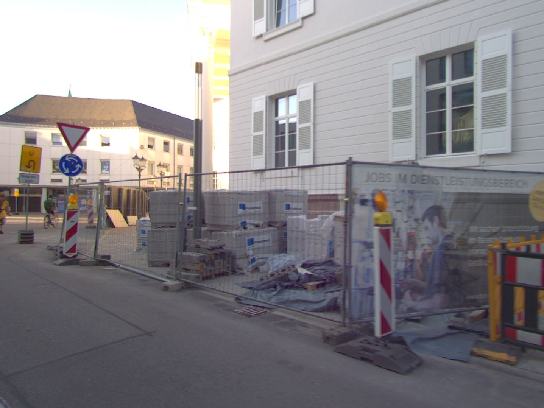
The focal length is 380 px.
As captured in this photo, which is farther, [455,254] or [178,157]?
[178,157]

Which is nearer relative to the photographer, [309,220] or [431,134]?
[309,220]

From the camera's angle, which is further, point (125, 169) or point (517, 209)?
point (125, 169)

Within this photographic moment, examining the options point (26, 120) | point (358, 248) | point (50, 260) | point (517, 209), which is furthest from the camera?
point (26, 120)

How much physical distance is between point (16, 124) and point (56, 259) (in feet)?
172

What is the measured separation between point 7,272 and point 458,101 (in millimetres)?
10817

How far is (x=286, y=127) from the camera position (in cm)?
1347

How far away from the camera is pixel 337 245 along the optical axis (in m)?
7.35

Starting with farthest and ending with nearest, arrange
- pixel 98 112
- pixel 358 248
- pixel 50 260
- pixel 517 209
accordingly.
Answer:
pixel 98 112
pixel 50 260
pixel 358 248
pixel 517 209

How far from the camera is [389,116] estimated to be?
10.4 metres

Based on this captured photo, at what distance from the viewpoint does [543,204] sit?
5.11 metres

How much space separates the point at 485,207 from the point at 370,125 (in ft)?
21.2

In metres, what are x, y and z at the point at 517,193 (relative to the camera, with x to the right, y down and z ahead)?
(3.25, -0.13, 4.95)

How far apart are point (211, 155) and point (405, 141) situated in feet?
51.4

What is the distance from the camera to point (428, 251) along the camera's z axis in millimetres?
4509

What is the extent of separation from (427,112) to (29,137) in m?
56.2

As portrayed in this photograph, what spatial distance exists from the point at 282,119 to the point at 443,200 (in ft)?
31.5

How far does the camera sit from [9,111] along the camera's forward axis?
174 ft

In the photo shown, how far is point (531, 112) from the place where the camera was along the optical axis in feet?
26.7

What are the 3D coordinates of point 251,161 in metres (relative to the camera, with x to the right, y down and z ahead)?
(-0.74, -1.56, 14.16)

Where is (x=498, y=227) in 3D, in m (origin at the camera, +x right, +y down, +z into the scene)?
(2.91, 0.29, 4.83)

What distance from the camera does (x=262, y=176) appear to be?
548 inches

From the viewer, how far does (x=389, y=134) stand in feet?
34.3
